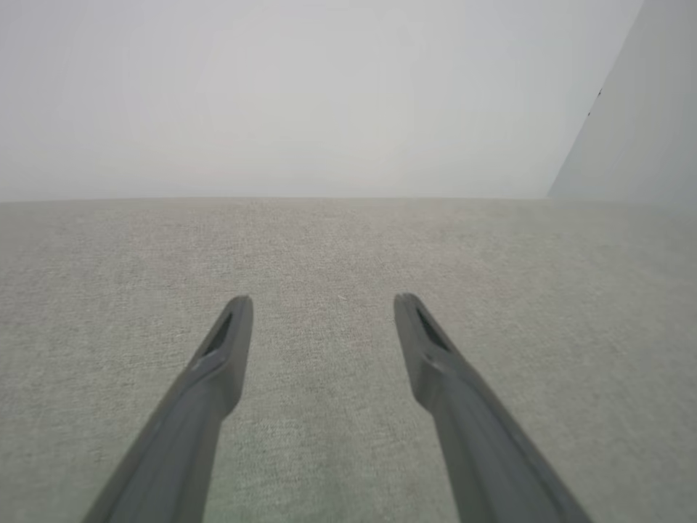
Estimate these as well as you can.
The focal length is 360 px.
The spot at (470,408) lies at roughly 71 millimeters from the camera.
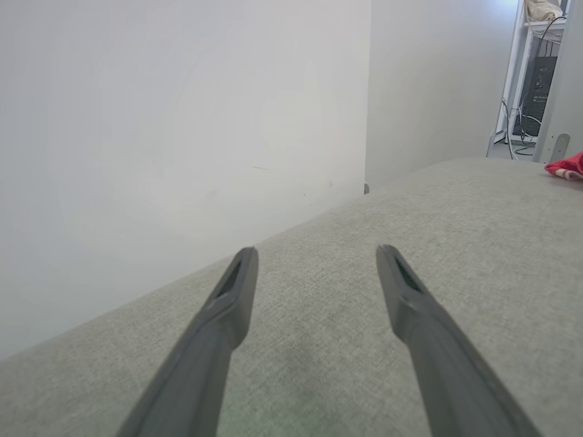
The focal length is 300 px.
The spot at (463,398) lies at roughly 55 millimeters from the camera.
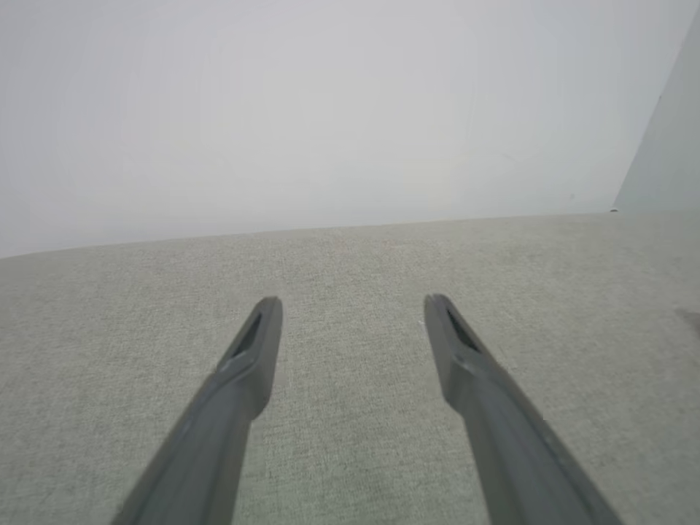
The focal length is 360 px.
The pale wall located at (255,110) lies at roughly 469 millimeters from the camera.
